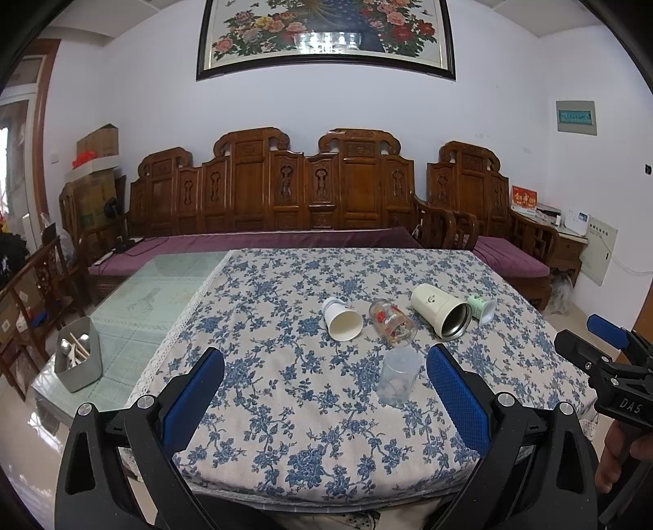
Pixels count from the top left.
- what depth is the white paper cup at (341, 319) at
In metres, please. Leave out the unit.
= 0.479
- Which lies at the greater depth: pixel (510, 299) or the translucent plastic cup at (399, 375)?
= pixel (510, 299)
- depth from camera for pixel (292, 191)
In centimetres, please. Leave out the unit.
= 150.3
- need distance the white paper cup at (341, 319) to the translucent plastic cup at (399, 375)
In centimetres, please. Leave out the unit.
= 18.3
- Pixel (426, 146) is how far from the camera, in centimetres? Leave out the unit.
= 143.5
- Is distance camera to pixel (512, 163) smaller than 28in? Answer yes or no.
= no
